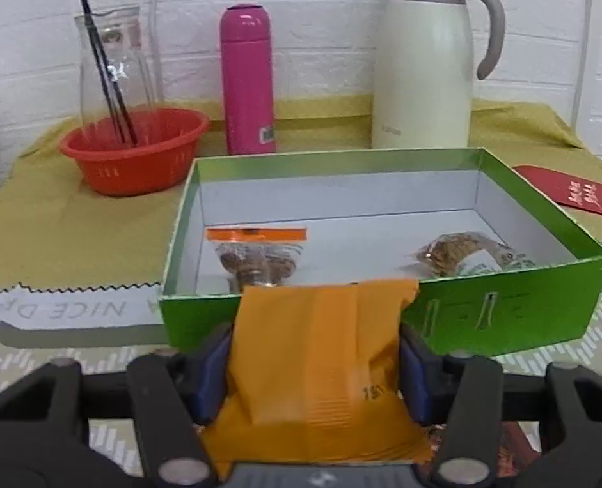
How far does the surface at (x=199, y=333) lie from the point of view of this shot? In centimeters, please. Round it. 25
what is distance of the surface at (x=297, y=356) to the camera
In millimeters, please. 126
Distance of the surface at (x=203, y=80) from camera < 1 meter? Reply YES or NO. YES
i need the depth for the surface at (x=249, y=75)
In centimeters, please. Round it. 54
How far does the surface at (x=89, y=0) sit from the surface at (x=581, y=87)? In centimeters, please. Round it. 77
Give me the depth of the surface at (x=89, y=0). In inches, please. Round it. 21
